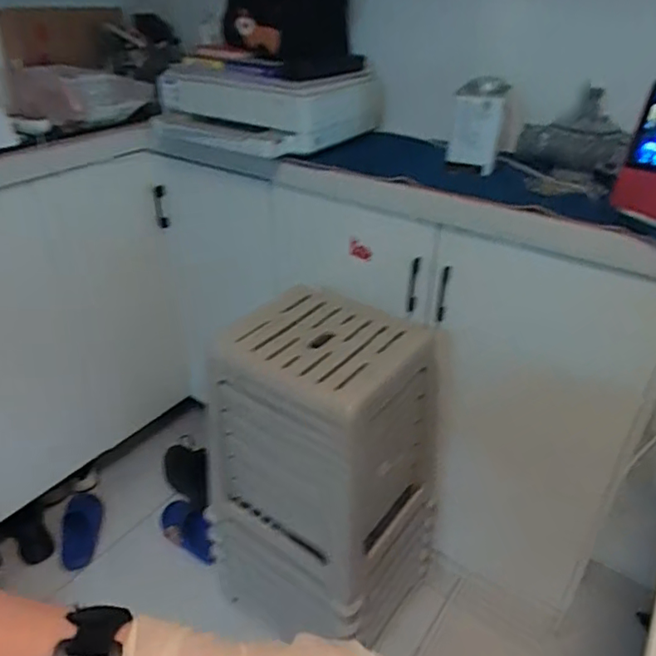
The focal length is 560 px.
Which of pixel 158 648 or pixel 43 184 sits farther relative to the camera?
pixel 43 184

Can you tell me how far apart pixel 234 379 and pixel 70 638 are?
71.4 cm

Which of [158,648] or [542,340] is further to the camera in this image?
[542,340]

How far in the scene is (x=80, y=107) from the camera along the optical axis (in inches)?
55.56

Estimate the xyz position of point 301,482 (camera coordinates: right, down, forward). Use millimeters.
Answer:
(-51, 299, 1076)

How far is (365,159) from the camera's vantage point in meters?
1.092

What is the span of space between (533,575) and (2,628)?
1323 millimetres

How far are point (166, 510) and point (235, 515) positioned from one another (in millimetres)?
506

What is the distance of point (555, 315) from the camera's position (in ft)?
3.404

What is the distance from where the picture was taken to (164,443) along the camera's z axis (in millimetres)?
1843

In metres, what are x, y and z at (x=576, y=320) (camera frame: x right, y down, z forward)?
(0.464, -0.015, 1.038)

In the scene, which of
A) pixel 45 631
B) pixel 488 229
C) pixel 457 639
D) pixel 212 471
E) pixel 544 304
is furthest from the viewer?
pixel 212 471

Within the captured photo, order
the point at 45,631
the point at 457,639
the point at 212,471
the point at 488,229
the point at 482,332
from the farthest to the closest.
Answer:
the point at 212,471 > the point at 457,639 > the point at 482,332 > the point at 488,229 > the point at 45,631

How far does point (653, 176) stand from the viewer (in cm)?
85.6

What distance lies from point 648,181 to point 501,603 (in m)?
1.053

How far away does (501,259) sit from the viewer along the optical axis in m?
0.972

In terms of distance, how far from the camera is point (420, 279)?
1090 millimetres

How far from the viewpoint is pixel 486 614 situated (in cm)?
139.7

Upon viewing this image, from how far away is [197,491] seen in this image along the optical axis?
68.52 inches

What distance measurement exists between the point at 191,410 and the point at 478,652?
3.611ft

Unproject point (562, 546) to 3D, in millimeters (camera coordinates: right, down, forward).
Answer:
(555, 518, 1317)

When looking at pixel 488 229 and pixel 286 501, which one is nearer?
pixel 488 229

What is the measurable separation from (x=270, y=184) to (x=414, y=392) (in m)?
0.607
